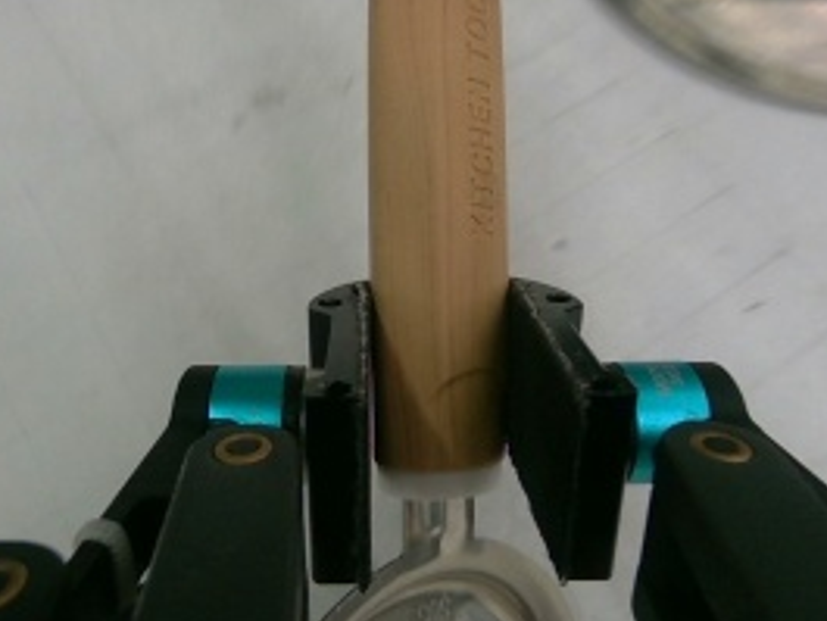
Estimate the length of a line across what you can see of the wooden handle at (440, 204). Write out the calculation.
Actual size: about 1.7 cm
Edge pixels: (373, 206), (504, 204)
Apparent size = sqrt((504 - 373)^2 + (206 - 204)^2) = 131 px
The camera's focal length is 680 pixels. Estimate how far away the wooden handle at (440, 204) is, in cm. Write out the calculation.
Depth = focal length * actual size / apparent size = 680 * 1.7 / 131 = 8.8 cm
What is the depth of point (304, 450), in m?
0.069
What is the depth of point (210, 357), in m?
0.149
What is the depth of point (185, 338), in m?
0.151
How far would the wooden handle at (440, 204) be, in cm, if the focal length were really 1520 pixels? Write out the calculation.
Depth = focal length * actual size / apparent size = 1520 * 1.7 / 131 = 19.7 cm
